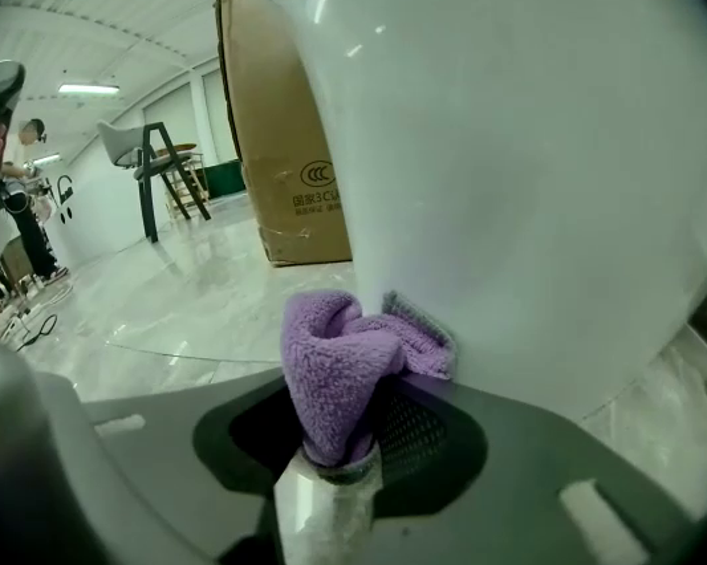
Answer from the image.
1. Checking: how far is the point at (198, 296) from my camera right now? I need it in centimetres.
34.1 centimetres
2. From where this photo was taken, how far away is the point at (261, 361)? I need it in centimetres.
21.8 centimetres
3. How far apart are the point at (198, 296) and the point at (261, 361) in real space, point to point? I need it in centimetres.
24.7 centimetres
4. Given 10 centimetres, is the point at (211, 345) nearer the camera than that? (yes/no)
no
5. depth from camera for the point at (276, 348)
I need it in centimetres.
23.5 centimetres
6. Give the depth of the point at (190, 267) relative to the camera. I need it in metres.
0.468 metres
